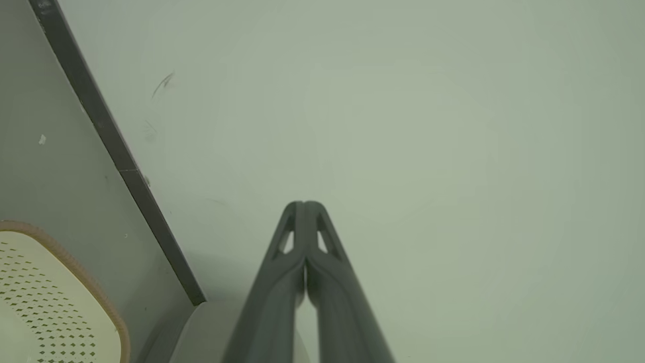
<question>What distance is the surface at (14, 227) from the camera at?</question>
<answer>Approximately 0.291 meters</answer>
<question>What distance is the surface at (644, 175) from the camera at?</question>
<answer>Approximately 0.519 meters</answer>
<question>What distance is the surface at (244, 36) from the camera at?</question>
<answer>Approximately 0.449 meters</answer>
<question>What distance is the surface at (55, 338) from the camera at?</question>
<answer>Approximately 0.406 meters</answer>
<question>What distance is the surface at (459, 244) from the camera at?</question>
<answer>Approximately 0.645 meters</answer>
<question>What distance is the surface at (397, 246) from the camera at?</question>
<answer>Approximately 0.665 meters</answer>
